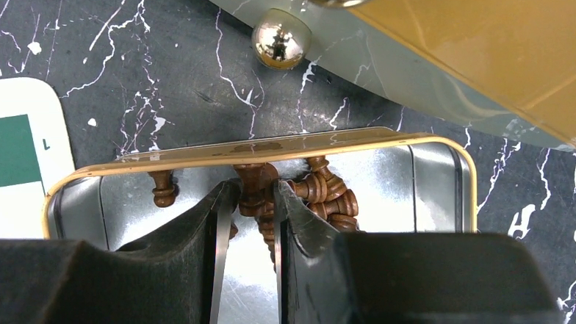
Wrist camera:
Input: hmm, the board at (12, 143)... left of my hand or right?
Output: Left
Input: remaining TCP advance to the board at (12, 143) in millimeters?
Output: Approximately 33 millimetres
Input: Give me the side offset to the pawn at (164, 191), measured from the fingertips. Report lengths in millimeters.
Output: Left 47 millimetres
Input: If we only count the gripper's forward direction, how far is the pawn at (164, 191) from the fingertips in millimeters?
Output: Approximately 10 millimetres
